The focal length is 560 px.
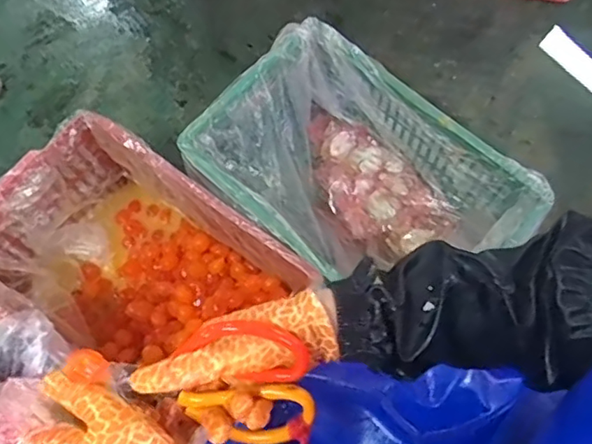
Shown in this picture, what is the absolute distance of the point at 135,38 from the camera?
114.9cm

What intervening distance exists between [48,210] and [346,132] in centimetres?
50.2

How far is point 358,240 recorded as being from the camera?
3.070 feet

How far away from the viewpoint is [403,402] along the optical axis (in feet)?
1.71

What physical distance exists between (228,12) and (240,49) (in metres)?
0.09

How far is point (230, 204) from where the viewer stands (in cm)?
77.4

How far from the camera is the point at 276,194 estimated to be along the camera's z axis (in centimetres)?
82.9

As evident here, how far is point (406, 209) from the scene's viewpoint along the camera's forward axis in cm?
94.4

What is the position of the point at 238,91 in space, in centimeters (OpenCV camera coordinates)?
(-8.5, -19.4, 82.9)

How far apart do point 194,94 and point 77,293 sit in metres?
0.43

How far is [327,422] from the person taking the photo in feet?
1.70

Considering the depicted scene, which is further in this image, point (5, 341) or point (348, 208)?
point (348, 208)

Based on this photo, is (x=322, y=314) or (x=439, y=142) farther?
(x=439, y=142)

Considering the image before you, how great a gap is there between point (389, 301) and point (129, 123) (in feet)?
2.74

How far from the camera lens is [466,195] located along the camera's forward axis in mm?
887

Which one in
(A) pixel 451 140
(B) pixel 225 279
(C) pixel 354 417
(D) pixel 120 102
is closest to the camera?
(C) pixel 354 417

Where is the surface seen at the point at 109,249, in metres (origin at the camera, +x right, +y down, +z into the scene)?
(-0.315, 0.046, 0.959)

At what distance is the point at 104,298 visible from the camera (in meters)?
0.96

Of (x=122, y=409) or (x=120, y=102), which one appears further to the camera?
(x=120, y=102)

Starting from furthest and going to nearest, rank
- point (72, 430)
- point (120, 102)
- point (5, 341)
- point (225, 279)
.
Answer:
1. point (120, 102)
2. point (225, 279)
3. point (5, 341)
4. point (72, 430)

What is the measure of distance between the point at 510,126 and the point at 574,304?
739 millimetres

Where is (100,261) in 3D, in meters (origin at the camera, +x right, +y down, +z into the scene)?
(-0.329, 0.067, 0.959)

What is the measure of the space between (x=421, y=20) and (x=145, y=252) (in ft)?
2.40
